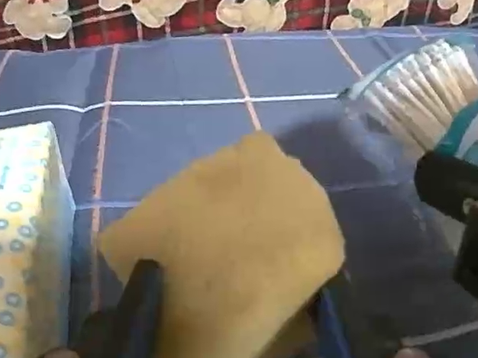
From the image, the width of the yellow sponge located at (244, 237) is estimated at 4.9cm.
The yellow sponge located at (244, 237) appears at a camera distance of 11.2cm.
